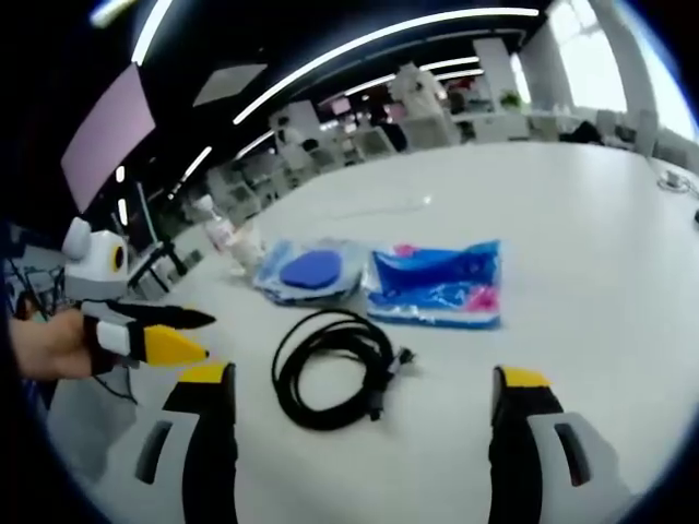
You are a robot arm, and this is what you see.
closest to cam between the spot at x=425, y=362 and the spot at x=384, y=69?
the spot at x=425, y=362

camera distance: the spot at x=358, y=138 less than the spot at x=434, y=292? Answer yes or no.
no

depth check: the spot at x=354, y=361 beyond the spot at x=448, y=118? Answer yes or no.
no

Find the depth of the spot at x=355, y=114. I need it in meters.
3.13 meters

If you measured straight from the spot at x=448, y=118 to the spot at x=355, y=114 with a ruler, what would you get? I need it in meters.
2.02 meters

